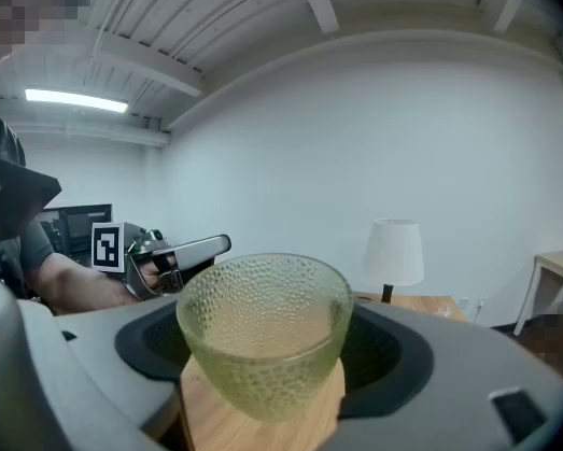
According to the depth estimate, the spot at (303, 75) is 34.2 in from the camera.
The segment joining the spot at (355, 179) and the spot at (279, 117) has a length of 27.0 in.
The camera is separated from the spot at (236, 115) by 47.0 in.
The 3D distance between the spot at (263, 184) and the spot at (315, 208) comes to 17.0 in.
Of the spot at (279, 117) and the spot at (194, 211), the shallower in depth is the spot at (279, 117).
